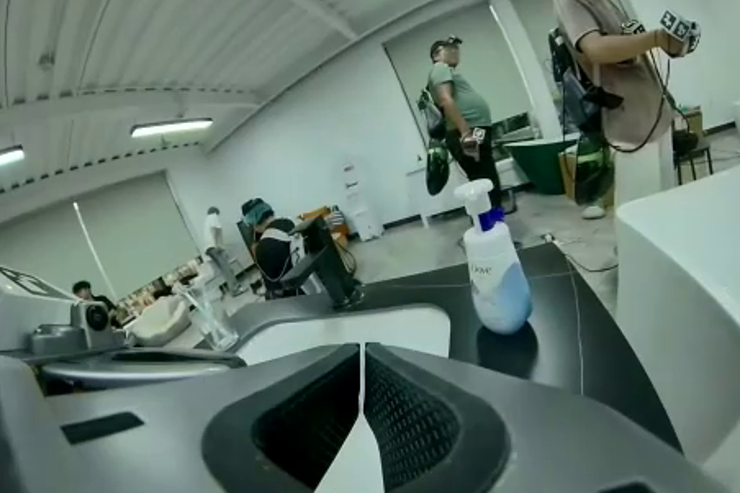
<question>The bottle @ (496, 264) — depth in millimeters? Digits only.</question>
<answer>220</answer>
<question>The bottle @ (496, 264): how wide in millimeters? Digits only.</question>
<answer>49</answer>
